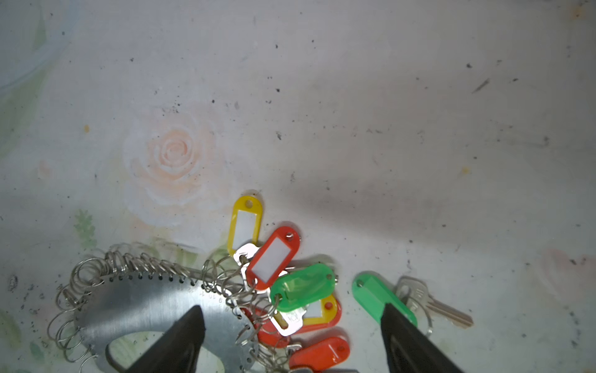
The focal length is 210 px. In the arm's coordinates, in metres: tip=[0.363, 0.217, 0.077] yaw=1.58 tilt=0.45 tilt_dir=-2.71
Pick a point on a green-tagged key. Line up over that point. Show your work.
Green-tagged key: pixel (373, 296)
Spot straight below the gripper: (305, 264)
Error right in the image ≈ 0.049 m
Error up in the image ≈ -0.017 m
Image right, in the arm's axes = (cos(yaw), sin(yaw)) = (cos(1.58), sin(1.58)) = (-0.009, 1.000)
Image up, in the arm's axes = (-sin(yaw), cos(yaw)) = (-1.000, -0.009)
Move = error right × image right + error up × image up = 0.049 × (-0.009, 1.000) + (-0.017) × (-1.000, -0.009) = (0.017, 0.049) m
Target = tip + move = (0.363, 0.217) + (0.017, 0.049) = (0.380, 0.266) m
Length of the move = √(0.017² + 0.049²) = 0.052 m
Lined up to begin with (within 0.02 m)? 0.052 ≥ 0.02, so no
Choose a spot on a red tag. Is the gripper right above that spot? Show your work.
Red tag: pixel (274, 255)
Spot straight below the gripper: (305, 264)
Error right in the image ≈ -0.023 m
Error up in the image ≈ 0.006 m
Image right, in the arm's axes = (cos(yaw), sin(yaw)) = (cos(1.58), sin(1.58)) = (-0.009, 1.000)
Image up, in the arm's axes = (-sin(yaw), cos(yaw)) = (-1.000, -0.009)
Move = error right × image right + error up × image up = -0.023 × (-0.009, 1.000) + 0.006 × (-1.000, -0.009) = (-0.006, -0.023) m
Target = tip + move = (0.363, 0.217) + (-0.006, -0.023) = (0.357, 0.194) m
Length of the move = √((-0.006)² + (-0.023)²) = 0.024 m
Lined up (within 0.02 m)? 0.024 ≥ 0.02, so no
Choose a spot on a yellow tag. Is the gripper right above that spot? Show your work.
Yellow tag: pixel (247, 214)
Spot straight below the gripper: (305, 264)
Error right in the image ≈ -0.046 m
Error up in the image ≈ 0.034 m
Image right, in the arm's axes = (cos(yaw), sin(yaw)) = (cos(1.58), sin(1.58)) = (-0.009, 1.000)
Image up, in the arm's axes = (-sin(yaw), cos(yaw)) = (-1.000, -0.009)
Move = error right × image right + error up × image up = -0.046 × (-0.009, 1.000) + 0.034 × (-1.000, -0.009) = (-0.034, -0.046) m
Target = tip + move = (0.363, 0.217) + (-0.034, -0.046) = (0.329, 0.171) m
Length of the move = √((-0.034)² + (-0.046)²) = 0.057 m
Lined up (within 0.02 m)? 0.057 ≥ 0.02, so no
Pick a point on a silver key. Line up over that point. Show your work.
Silver key: pixel (419, 294)
Spot straight below the gripper: (305, 264)
Error right in the image ≈ 0.080 m
Error up in the image ≈ -0.016 m
Image right, in the arm's axes = (cos(yaw), sin(yaw)) = (cos(1.58), sin(1.58)) = (-0.009, 1.000)
Image up, in the arm's axes = (-sin(yaw), cos(yaw)) = (-1.000, -0.009)
Move = error right × image right + error up × image up = 0.080 × (-0.009, 1.000) + (-0.016) × (-1.000, -0.009) = (0.015, 0.080) m
Target = tip + move = (0.363, 0.217) + (0.015, 0.080) = (0.378, 0.297) m
Length of the move = √(0.015² + 0.080²) = 0.081 m
Lined up to begin with (within 0.02 m)? 0.081 ≥ 0.02, so no
